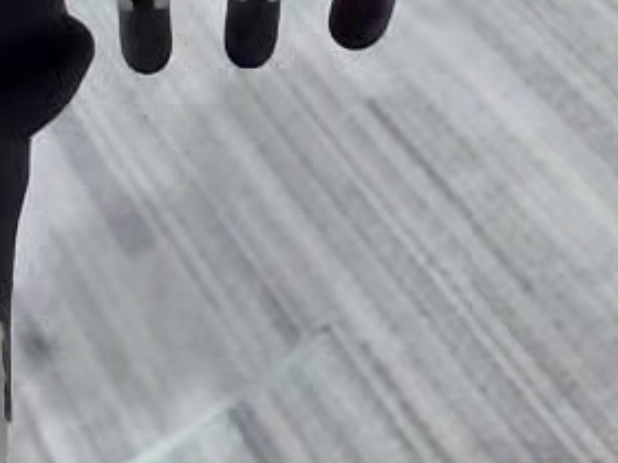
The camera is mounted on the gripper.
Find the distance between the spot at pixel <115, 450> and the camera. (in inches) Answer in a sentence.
From the lens, the spot at pixel <115, 450> is about 21.4 inches away.
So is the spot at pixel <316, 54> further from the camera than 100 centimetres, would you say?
No.
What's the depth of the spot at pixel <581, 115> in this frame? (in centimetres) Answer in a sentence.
From the viewpoint of this photo, the spot at pixel <581, 115> is 68.1 centimetres away.
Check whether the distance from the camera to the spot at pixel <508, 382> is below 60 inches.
Yes.
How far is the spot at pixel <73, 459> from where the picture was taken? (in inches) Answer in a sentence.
From the lens, the spot at pixel <73, 459> is about 21.0 inches away.
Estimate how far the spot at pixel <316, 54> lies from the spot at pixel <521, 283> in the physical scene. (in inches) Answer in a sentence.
The estimated distance from the spot at pixel <316, 54> to the spot at pixel <521, 283> is 11.0 inches.
